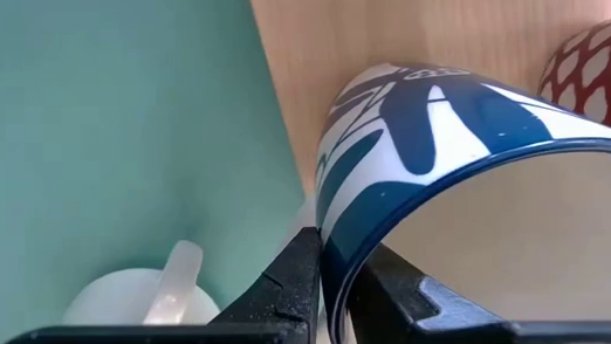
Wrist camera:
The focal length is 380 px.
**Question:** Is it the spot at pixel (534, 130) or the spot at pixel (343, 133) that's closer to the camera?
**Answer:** spot at pixel (534, 130)

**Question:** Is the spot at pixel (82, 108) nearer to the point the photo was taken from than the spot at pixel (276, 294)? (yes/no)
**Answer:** no

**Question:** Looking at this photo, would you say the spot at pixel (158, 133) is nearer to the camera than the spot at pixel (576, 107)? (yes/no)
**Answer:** no

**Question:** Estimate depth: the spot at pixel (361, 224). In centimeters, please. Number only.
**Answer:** 8.1

